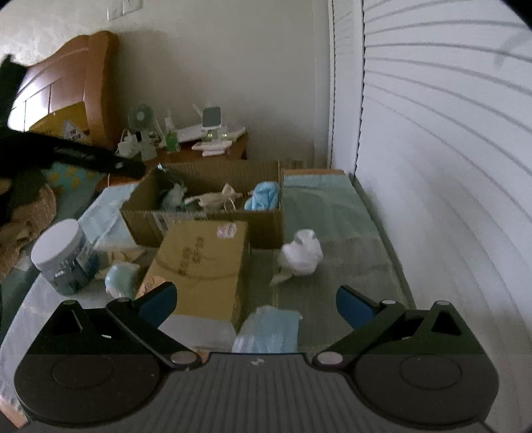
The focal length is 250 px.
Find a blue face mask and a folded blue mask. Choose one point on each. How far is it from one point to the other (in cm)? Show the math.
Blue face mask: at (264, 197), depth ≈ 33.7 cm
Folded blue mask: at (269, 330), depth ≈ 20.1 cm
Difference across the image ≈ 13.0 cm
Depth difference = 33.7 - 20.1 = 13.6 cm
Straight-line distance = sqrt(difference across the image^2 + depth difference^2) = sqrt(13.0^2 + 13.6^2) = 18.8 cm
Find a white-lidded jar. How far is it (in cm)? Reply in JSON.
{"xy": [65, 256], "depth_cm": 25.3}
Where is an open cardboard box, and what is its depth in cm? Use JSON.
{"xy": [266, 230], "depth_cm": 30.2}
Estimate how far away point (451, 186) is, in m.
0.178
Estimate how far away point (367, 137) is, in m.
0.404
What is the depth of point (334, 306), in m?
0.246
